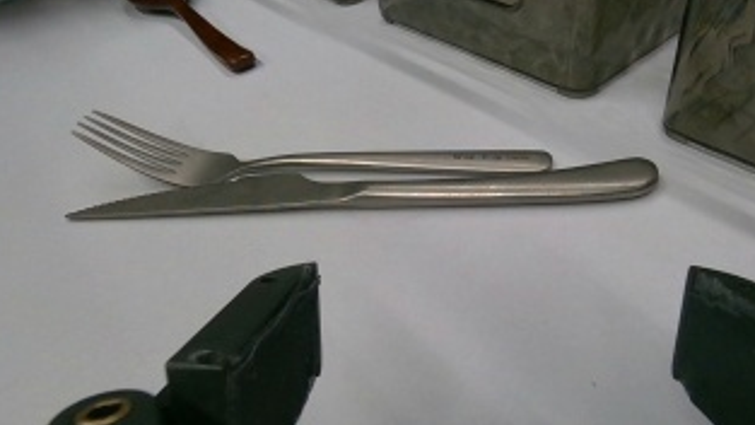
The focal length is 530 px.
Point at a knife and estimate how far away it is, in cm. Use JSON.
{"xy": [621, 177], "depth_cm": 18.5}
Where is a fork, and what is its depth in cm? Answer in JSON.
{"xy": [184, 165], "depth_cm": 22.6}
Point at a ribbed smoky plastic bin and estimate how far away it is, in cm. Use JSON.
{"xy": [565, 22], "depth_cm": 21.0}
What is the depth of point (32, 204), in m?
0.226
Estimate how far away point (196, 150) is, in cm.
23.2
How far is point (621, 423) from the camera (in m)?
0.130
